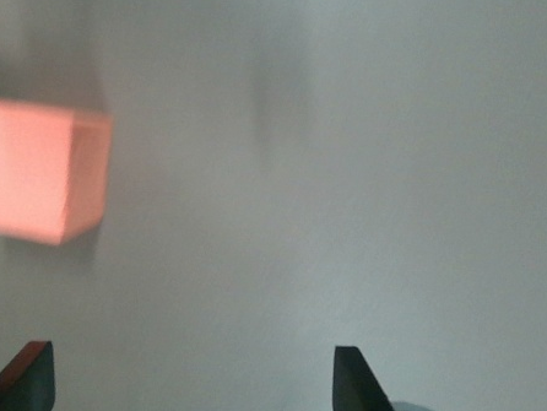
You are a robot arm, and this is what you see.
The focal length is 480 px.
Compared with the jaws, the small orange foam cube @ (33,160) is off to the left.
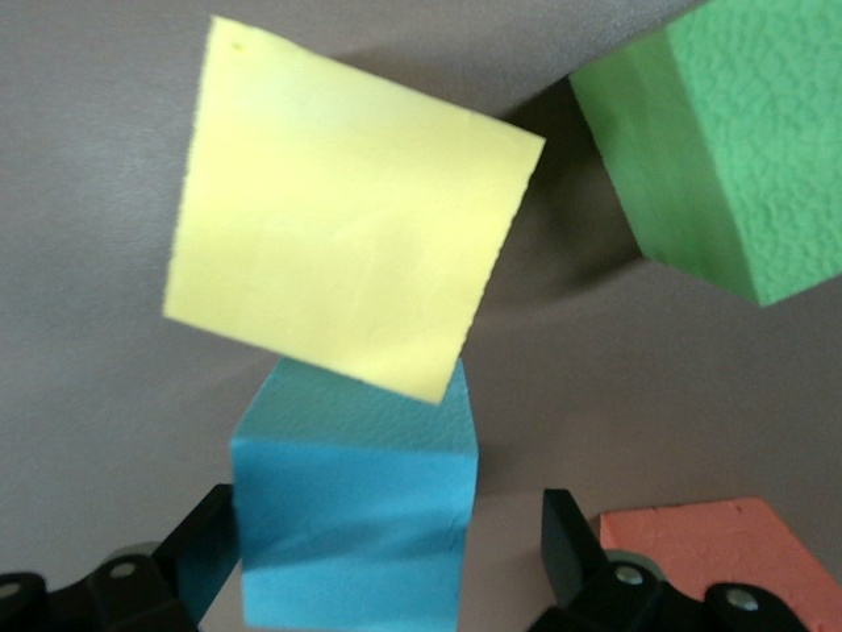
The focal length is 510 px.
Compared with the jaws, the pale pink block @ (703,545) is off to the right.
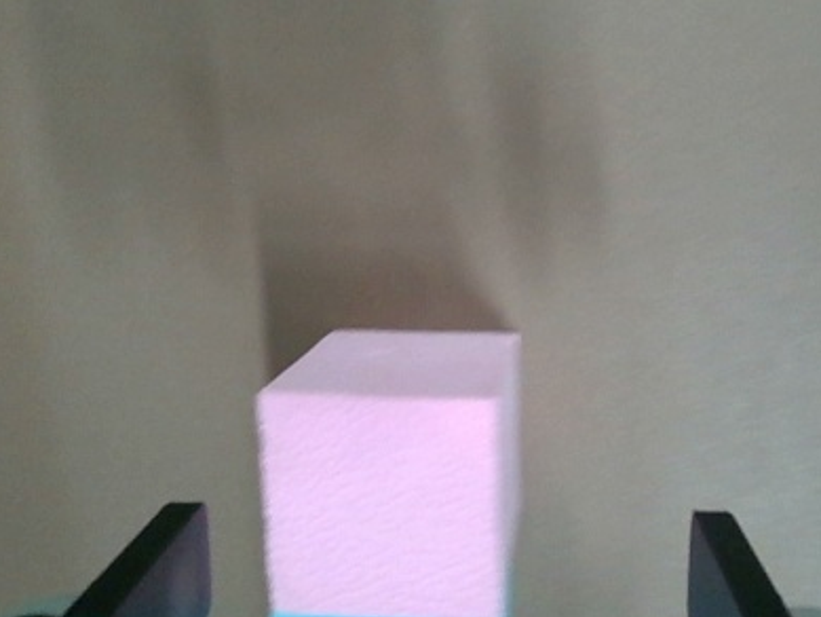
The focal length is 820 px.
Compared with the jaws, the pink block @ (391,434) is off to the left.
